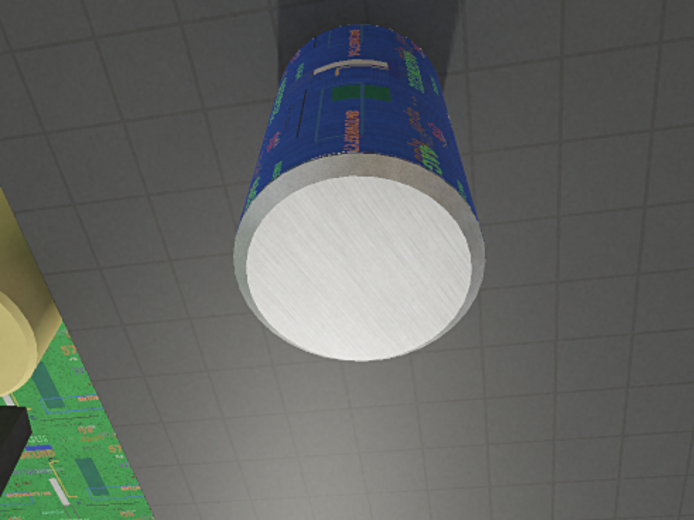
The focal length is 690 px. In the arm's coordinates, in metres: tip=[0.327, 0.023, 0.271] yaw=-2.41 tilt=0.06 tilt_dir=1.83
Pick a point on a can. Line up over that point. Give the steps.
Can: at (359, 204)
Going straight down, the gripper lands at: (372, 18)
Gap right in the image ≈ -0.004 m
Gap up in the image ≈ -0.013 m
Image right, in the arm's axes = (cos(yaw), sin(yaw)) = (cos(-2.41), sin(-2.41)) = (-0.744, -0.668)
Image up, in the arm's axes = (-sin(yaw), cos(yaw)) = (0.668, -0.744)
Move = gap right × image right + gap up × image up = -0.004 × (-0.744, -0.668) + (-0.013) × (0.668, -0.744) = (-0.006, 0.012) m
New position = tip + move = (0.327, 0.023) + (-0.006, 0.012) = (0.321, 0.035) m
Distance to move = √((-0.006)² + 0.012²) = 0.013 m
Lined up before the move (within 0.02 m)? 0.013 < 0.02, so yes
